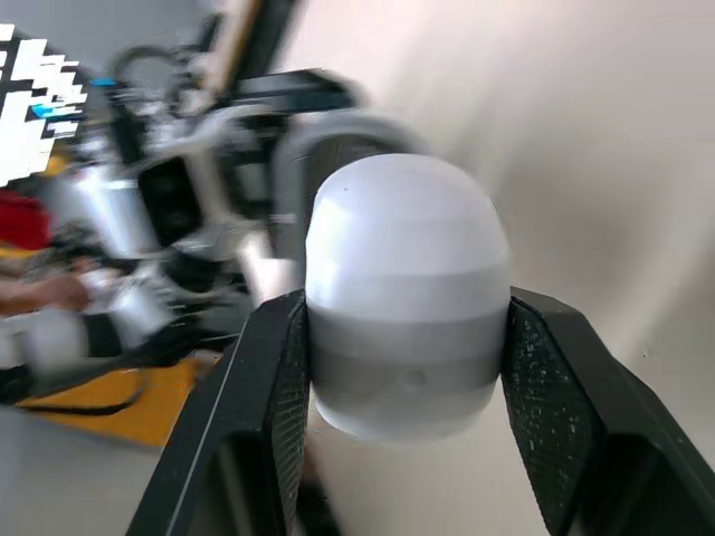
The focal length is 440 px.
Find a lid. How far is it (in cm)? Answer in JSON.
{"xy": [401, 290], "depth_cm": 7.7}
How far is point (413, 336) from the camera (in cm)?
7.8
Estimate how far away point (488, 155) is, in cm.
24.7
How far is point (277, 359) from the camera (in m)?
0.066
